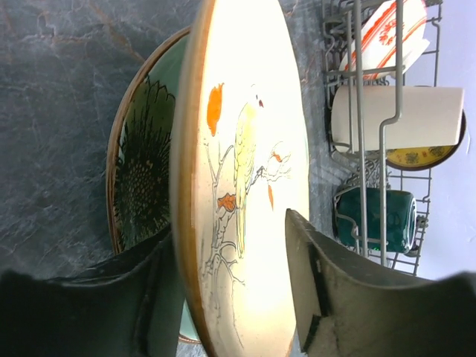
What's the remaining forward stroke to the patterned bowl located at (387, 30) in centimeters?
22.6 cm.
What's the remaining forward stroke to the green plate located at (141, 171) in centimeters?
1.1 cm.
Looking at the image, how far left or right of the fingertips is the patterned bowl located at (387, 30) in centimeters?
Right 15.2 cm.
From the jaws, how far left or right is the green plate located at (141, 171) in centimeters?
Left 4.6 cm.
